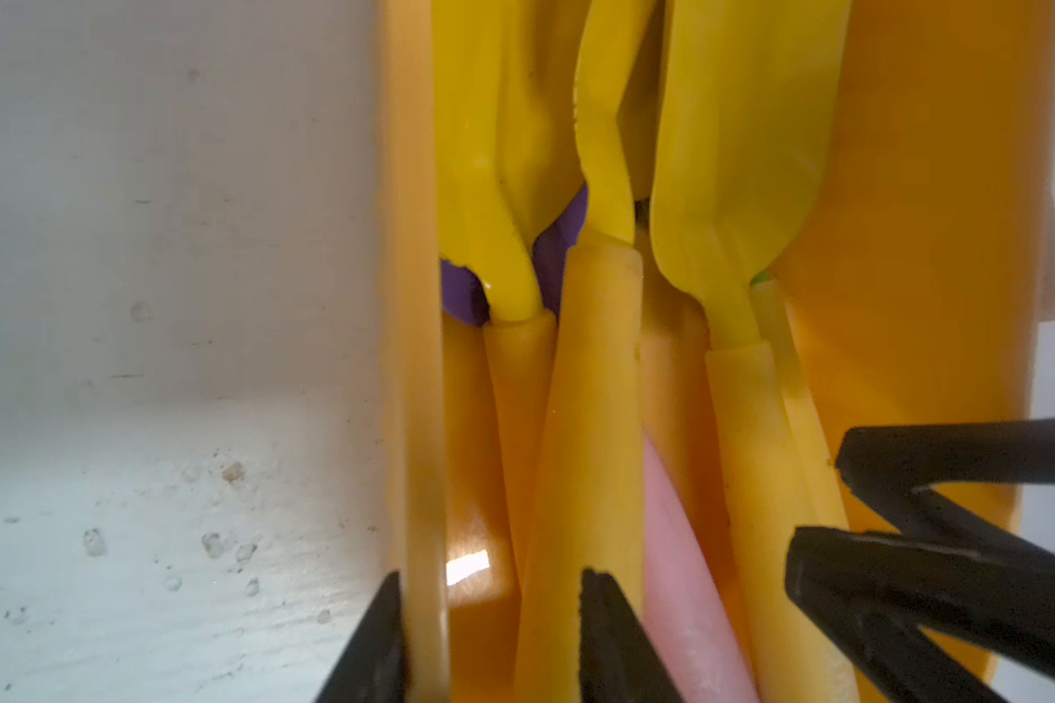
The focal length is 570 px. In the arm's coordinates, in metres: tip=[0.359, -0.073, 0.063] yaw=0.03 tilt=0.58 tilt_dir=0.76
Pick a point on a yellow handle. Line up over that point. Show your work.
Yellow handle: at (588, 482)
Where the gripper would land: (416, 472)
Error right in the picture ~ 0.027 m
Error up in the picture ~ 0.007 m
Picture right, in the arm's axes = (cos(yaw), sin(yaw)) = (cos(0.03), sin(0.03)) = (1.000, 0.030)
Picture up, in the arm's axes = (-sin(yaw), cos(yaw)) = (-0.030, 1.000)
Move = error right * picture right + error up * picture up = 0.027 * (1.000, 0.030) + 0.007 * (-0.030, 1.000) = (0.027, 0.008) m
Target = tip + move = (0.359, -0.073) + (0.027, 0.008) = (0.386, -0.065) m
Distance to move = sqrt(0.027**2 + 0.008**2) = 0.028 m
Lined up to begin with (within 0.02 m)? 0.028 >= 0.02, so no
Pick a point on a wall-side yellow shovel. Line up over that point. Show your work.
Wall-side yellow shovel: at (757, 13)
Where the gripper would land: (416, 472)
Error right in the picture ~ 0.082 m
Error up in the picture ~ 0.109 m
Picture right, in the arm's axes = (cos(yaw), sin(yaw)) = (cos(0.03), sin(0.03)) = (1.000, 0.030)
Picture up, in the arm's axes = (-sin(yaw), cos(yaw)) = (-0.030, 1.000)
Move = error right * picture right + error up * picture up = 0.082 * (1.000, 0.030) + 0.109 * (-0.030, 1.000) = (0.079, 0.111) m
Target = tip + move = (0.359, -0.073) + (0.079, 0.111) = (0.438, 0.038) m
Distance to move = sqrt(0.079**2 + 0.111**2) = 0.136 m
Lined up to begin with (within 0.02 m)? 0.136 >= 0.02, so no
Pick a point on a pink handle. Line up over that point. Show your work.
Pink handle: at (684, 616)
Where the gripper would land: (416, 472)
Error right in the picture ~ 0.062 m
Error up in the picture ~ -0.036 m
Picture right, in the arm's axes = (cos(yaw), sin(yaw)) = (cos(0.03), sin(0.03)) = (1.000, 0.030)
Picture up, in the arm's axes = (-sin(yaw), cos(yaw)) = (-0.030, 1.000)
Move = error right * picture right + error up * picture up = 0.062 * (1.000, 0.030) + (-0.036) * (-0.030, 1.000) = (0.063, -0.034) m
Target = tip + move = (0.359, -0.073) + (0.063, -0.034) = (0.422, -0.107) m
Distance to move = sqrt(0.063**2 + (-0.034)**2) = 0.072 m
Lined up to begin with (within 0.02 m)? 0.072 >= 0.02, so no
